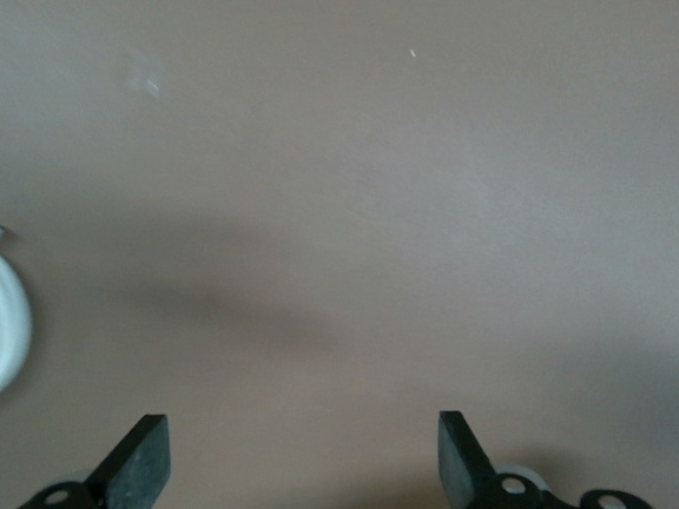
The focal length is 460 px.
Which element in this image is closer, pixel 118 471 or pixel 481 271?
pixel 118 471

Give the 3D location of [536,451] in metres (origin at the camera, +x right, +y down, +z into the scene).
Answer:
(0.179, 0.179, 0.414)

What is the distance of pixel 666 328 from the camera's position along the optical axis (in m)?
0.408

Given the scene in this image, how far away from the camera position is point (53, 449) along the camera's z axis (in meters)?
0.382

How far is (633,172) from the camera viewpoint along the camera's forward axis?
15.24 inches

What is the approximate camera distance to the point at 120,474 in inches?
4.58

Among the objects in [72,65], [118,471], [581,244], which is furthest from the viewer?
[581,244]

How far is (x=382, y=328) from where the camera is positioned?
389mm

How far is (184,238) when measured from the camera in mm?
367

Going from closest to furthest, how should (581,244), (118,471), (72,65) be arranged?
1. (118,471)
2. (72,65)
3. (581,244)

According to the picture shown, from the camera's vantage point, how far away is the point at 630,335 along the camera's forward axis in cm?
40.6

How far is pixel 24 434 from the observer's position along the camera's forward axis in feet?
1.243

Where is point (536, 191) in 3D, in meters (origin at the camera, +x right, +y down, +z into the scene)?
(0.166, -0.053, 0.383)

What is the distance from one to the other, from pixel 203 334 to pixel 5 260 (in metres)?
0.167

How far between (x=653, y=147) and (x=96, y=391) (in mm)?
513

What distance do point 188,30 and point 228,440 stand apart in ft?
1.105

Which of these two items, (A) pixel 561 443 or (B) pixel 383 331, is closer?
(B) pixel 383 331

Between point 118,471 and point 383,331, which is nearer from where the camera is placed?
point 118,471

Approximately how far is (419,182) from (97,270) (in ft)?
0.890

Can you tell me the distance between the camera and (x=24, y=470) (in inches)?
15.07

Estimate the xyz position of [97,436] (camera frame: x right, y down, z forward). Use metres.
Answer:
(-0.205, 0.154, 0.384)

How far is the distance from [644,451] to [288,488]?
0.328 meters

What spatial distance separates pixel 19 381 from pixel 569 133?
0.501 meters
